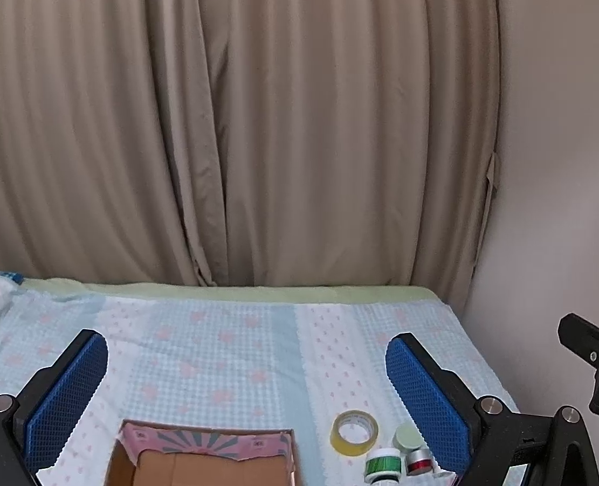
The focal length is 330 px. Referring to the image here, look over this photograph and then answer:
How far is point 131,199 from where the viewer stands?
836 millimetres

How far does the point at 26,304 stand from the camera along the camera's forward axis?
84.0cm

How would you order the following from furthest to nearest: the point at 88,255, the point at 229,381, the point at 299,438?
1. the point at 88,255
2. the point at 229,381
3. the point at 299,438

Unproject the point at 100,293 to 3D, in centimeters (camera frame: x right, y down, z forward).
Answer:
(-65.4, 17.1, 94.6)

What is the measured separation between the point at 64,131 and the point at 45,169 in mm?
143

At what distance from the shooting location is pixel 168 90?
0.755 meters

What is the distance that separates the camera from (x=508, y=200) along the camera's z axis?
0.854m

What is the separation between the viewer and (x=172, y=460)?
48.3 cm

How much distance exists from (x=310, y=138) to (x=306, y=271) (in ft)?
1.326

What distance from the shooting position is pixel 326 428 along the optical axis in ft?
2.112

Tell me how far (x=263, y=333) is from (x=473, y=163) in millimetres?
803

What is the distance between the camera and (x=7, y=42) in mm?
566

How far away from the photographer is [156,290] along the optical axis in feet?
3.293

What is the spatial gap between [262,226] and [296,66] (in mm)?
475

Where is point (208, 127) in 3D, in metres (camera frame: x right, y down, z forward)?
(-0.237, -0.314, 0.833)

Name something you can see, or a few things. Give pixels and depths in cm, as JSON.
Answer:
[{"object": "open cardboard box", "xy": [205, 479], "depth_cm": 46.5}, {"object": "bed", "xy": [194, 341], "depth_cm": 84.2}]

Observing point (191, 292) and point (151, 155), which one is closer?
point (151, 155)

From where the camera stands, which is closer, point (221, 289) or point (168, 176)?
point (168, 176)
